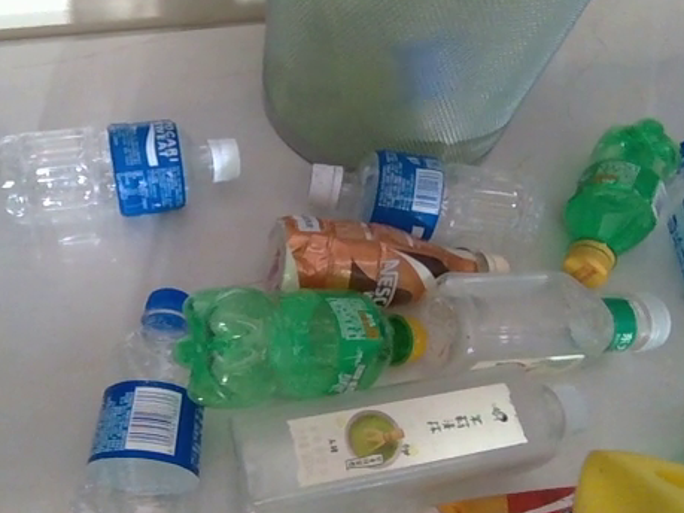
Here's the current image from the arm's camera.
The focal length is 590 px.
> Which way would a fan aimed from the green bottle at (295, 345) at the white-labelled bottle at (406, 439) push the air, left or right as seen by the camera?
Right.
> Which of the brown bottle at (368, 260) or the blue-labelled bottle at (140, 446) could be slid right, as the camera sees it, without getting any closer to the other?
The brown bottle.
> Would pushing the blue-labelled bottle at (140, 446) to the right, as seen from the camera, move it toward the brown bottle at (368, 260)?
Yes.
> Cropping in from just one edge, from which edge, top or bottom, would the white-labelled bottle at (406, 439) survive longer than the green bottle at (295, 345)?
Top.
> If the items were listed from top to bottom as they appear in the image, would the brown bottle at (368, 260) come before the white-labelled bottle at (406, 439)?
Yes.
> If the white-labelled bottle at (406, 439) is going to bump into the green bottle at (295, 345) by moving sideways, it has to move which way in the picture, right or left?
Left.
